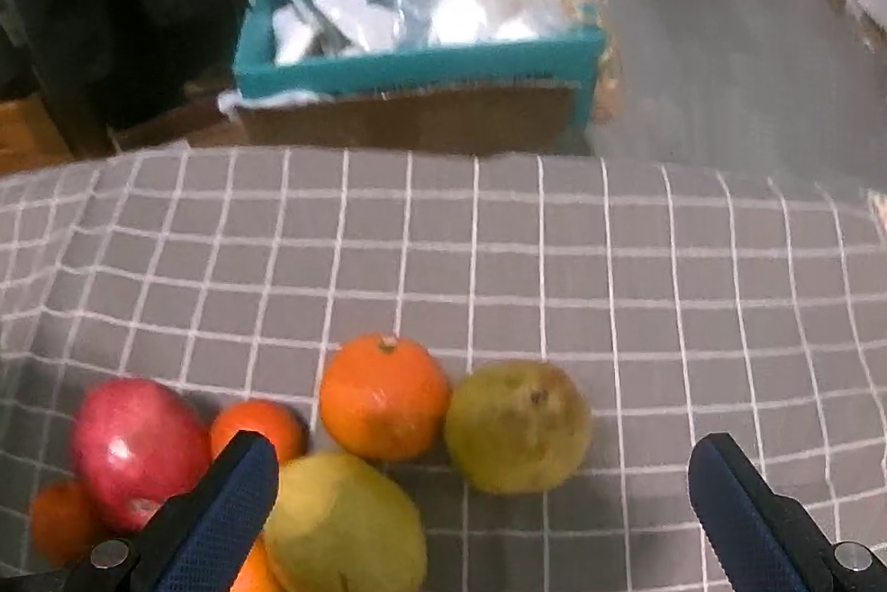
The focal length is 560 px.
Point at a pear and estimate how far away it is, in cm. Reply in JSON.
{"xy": [517, 423], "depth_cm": 20.9}
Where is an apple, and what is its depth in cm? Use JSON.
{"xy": [137, 442], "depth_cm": 19.5}
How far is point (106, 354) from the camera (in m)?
0.272
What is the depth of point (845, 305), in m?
0.303
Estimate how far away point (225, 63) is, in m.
0.805
